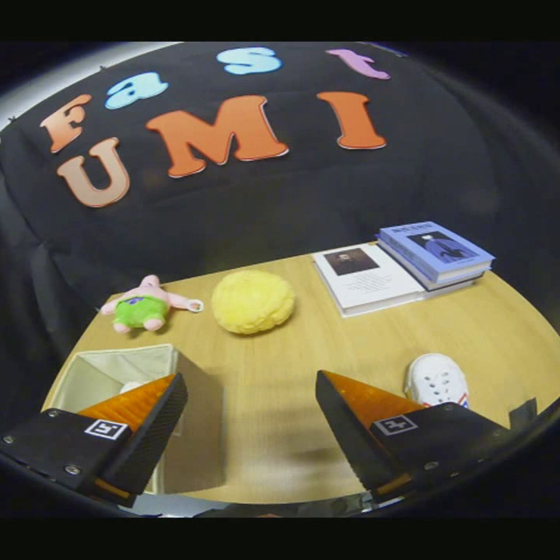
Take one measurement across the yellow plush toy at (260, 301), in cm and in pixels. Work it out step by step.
True size ≈ 14.8 cm
Endpoints: (211, 301), (294, 301)
Apparent size = 294 − 211 = 83 px
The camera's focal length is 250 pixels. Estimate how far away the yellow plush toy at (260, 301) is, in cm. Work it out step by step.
Distance from the camera = focal length × true size / apparent size = 250 × 14.8 / 83 = 44.6 cm
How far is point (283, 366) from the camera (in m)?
0.39
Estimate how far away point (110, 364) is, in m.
0.32
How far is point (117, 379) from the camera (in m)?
0.35
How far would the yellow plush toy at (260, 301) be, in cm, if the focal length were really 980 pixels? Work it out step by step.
Distance from the camera = focal length × true size / apparent size = 980 × 14.8 / 83 = 174.7 cm
